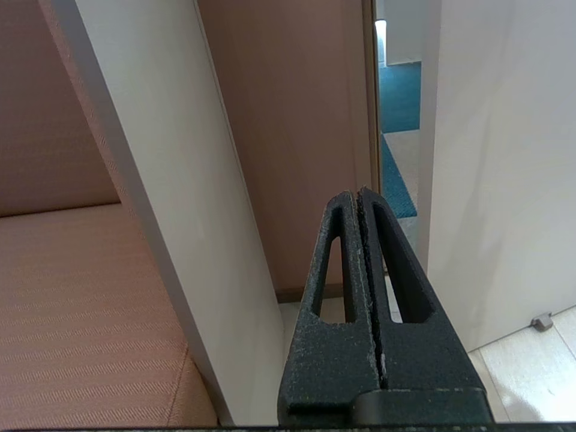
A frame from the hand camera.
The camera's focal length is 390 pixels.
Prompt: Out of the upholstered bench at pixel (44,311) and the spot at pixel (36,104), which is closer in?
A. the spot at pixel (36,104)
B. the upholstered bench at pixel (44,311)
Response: B

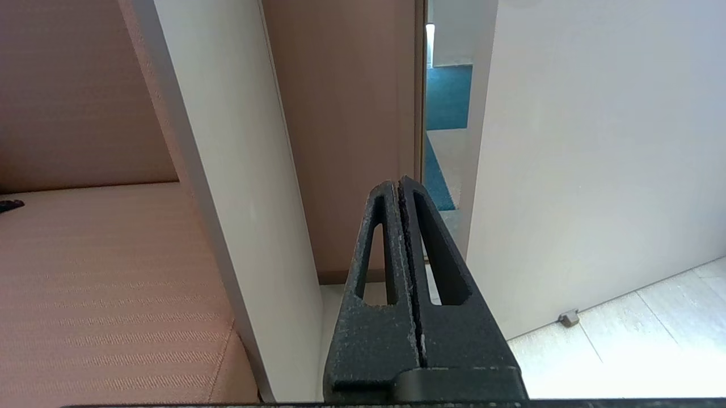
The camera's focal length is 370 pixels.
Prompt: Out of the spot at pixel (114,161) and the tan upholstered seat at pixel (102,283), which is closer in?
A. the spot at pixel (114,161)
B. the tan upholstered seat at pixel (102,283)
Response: B

